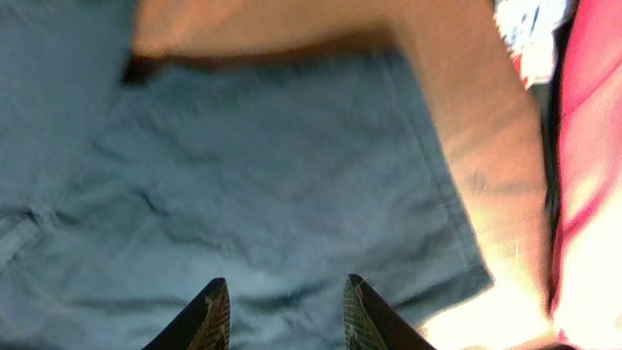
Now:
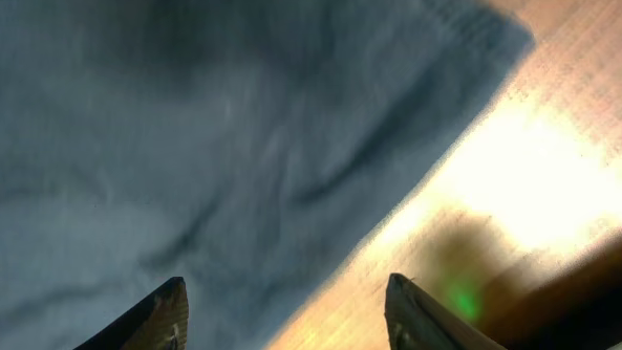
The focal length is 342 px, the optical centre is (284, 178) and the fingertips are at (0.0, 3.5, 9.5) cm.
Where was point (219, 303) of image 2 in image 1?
[299, 342]
